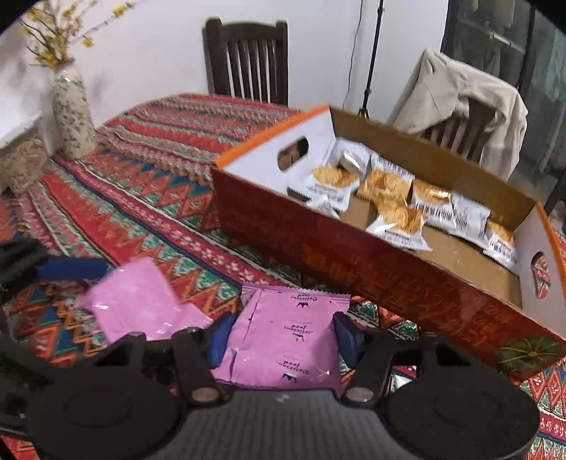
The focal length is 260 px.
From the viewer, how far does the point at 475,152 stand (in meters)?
0.787

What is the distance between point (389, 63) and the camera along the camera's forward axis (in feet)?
3.724

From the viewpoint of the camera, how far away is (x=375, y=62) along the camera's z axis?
1.158 metres

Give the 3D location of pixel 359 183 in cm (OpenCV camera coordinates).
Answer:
(8.7, -8.4, 28.8)

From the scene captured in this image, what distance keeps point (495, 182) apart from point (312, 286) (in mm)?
276

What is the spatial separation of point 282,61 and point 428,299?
40.06 inches

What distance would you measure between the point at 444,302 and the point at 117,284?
0.754ft

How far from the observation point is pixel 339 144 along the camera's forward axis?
0.315 m

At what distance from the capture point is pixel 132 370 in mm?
61

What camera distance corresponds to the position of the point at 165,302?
173mm

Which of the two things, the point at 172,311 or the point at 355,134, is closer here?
the point at 172,311

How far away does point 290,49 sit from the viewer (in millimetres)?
842

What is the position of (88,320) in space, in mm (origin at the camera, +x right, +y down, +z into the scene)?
(-157, 52, 163)

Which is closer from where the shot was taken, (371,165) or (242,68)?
(371,165)

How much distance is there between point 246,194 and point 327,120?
20.7 centimetres

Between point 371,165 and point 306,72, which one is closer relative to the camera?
point 371,165

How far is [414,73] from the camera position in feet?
2.500

